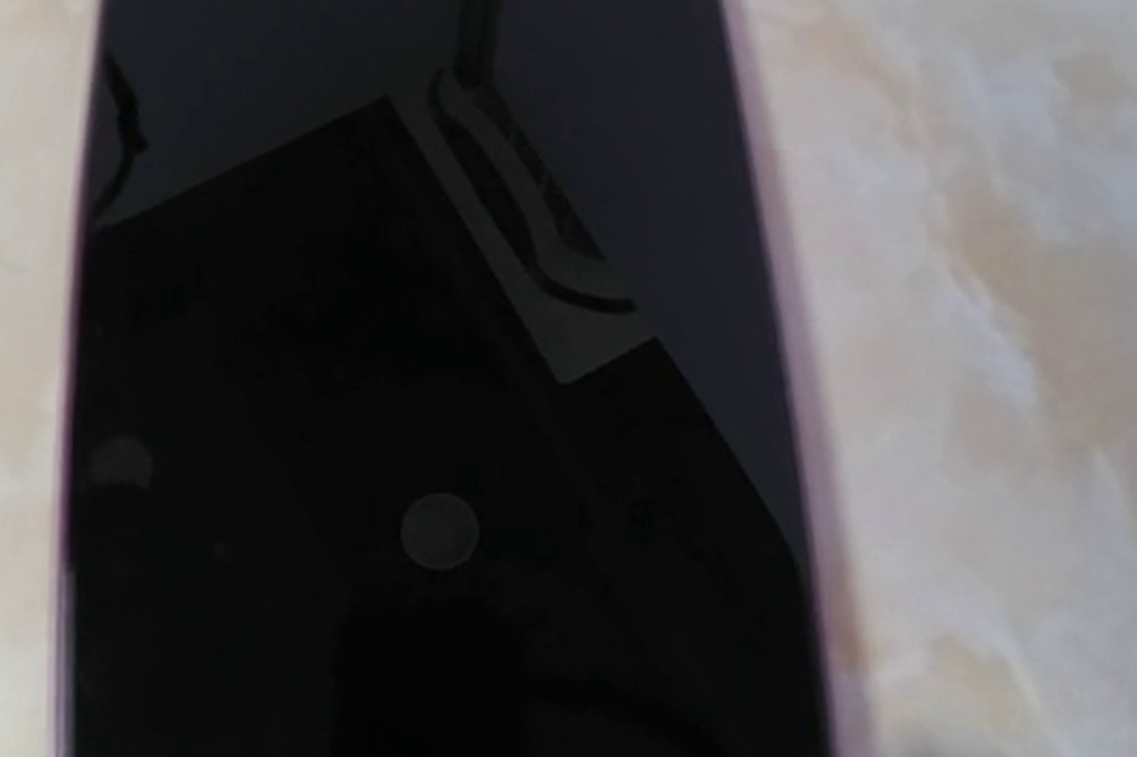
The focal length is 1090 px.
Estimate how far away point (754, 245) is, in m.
0.11
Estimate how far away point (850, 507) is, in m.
0.11
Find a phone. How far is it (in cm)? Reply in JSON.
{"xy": [438, 511], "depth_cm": 10.1}
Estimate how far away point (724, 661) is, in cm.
9.7
